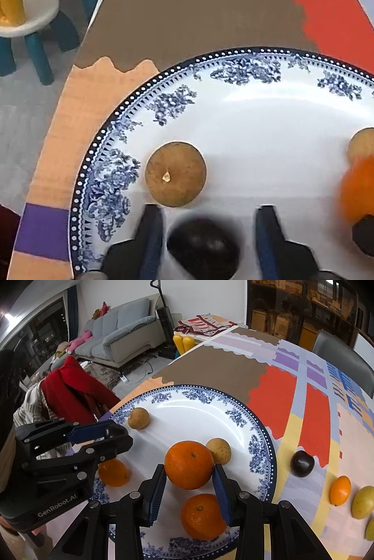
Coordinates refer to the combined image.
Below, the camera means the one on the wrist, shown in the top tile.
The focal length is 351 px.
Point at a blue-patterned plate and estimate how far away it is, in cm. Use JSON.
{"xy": [253, 71], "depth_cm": 20.9}
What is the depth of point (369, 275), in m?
0.14
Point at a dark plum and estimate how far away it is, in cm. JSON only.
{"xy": [205, 250], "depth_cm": 10.4}
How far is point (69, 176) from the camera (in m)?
0.16
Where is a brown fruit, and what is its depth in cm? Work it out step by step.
Location: (175, 174)
Opposite edges: (175, 141), (175, 207)
Apparent span = 207 - 141 = 66 px
True span: about 2.8 cm
Depth = focal length * true span / apparent span = 351 * 2.8 / 66 = 14.9 cm
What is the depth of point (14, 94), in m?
1.14
